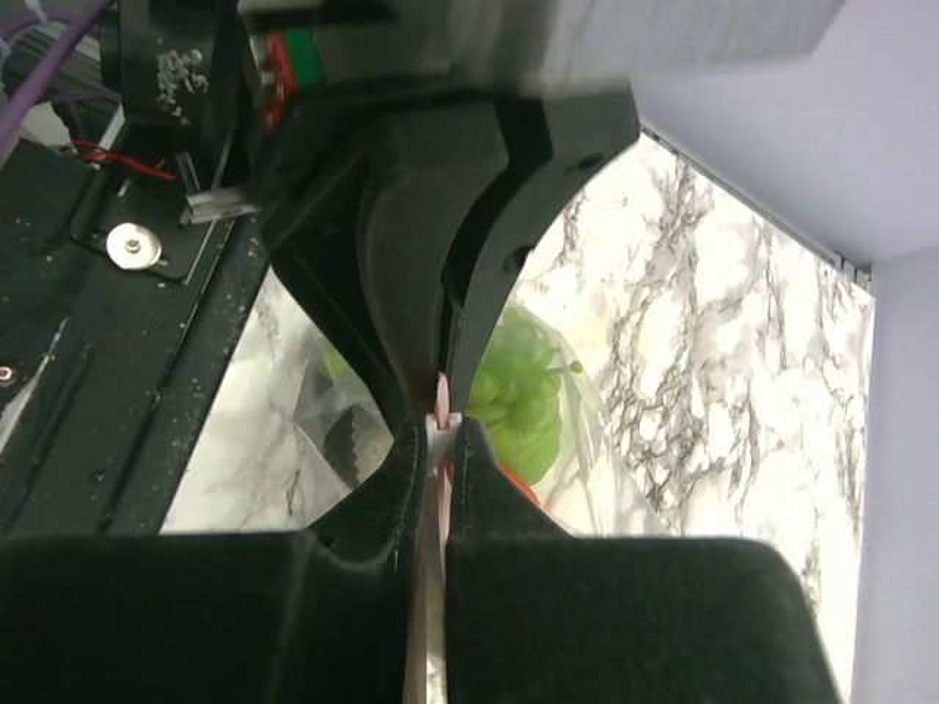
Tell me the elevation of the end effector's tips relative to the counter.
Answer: 26.8 centimeters
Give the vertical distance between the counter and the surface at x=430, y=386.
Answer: 26.6 centimeters
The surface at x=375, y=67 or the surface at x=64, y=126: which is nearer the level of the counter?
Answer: The surface at x=64, y=126
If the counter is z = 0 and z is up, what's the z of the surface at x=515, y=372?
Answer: 10.3 centimeters
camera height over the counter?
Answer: 40.5 centimeters
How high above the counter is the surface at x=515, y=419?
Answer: 9.4 centimeters
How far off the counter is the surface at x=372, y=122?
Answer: 32.9 centimeters
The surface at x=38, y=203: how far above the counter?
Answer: 0.0 centimeters
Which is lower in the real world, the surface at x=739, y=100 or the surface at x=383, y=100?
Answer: The surface at x=739, y=100
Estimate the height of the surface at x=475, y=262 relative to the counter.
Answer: 29.9 centimeters
